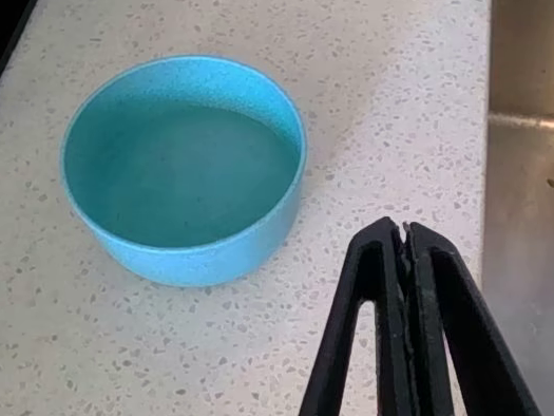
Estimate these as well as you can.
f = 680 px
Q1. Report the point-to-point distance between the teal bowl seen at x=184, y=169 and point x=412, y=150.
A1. Approximately 5.2 in.

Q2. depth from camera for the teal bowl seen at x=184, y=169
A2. Looks like 15.2 in.

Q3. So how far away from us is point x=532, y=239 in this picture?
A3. It's roughly 18.4 in from the lens.

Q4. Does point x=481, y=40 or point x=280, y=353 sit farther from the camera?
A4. It would be point x=481, y=40.

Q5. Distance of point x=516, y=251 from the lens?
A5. About 18.2 in.

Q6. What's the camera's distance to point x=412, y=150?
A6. Maybe 15.7 in.

